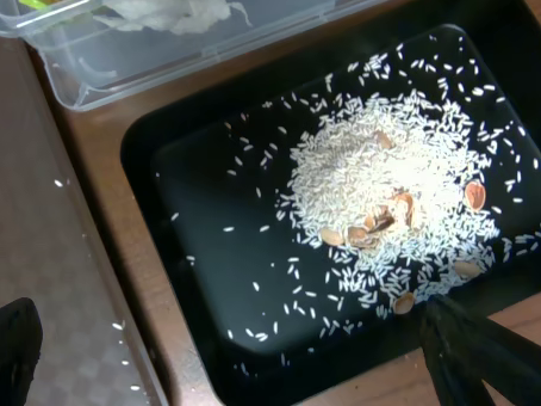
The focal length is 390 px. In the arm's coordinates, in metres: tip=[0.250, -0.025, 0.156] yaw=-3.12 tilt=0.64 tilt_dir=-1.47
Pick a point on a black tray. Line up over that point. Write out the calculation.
Black tray: pixel (180, 147)
Going straight down, the gripper lands at: (237, 294)
Gap right in the picture ≈ -0.040 m
Gap up in the picture ≈ 0.100 m
Picture right, in the arm's axes = (cos(yaw), sin(yaw)) = (cos(-3.12), sin(-3.12)) = (-1.000, -0.022)
Picture up, in the arm's axes = (-sin(yaw), cos(yaw)) = (0.022, -1.000)
Move = gap right * picture right + gap up * picture up = -0.040 * (-1.000, -0.022) + 0.100 * (0.022, -1.000) = (0.042, -0.099) m
New position = tip + move = (0.250, -0.025) + (0.042, -0.099) = (0.292, -0.124) m
Distance to move = sqrt(0.042^2 + (-0.099)^2) = 0.108 m
Lined up before the move (within 0.02 m)? 0.108 >= 0.02, so no
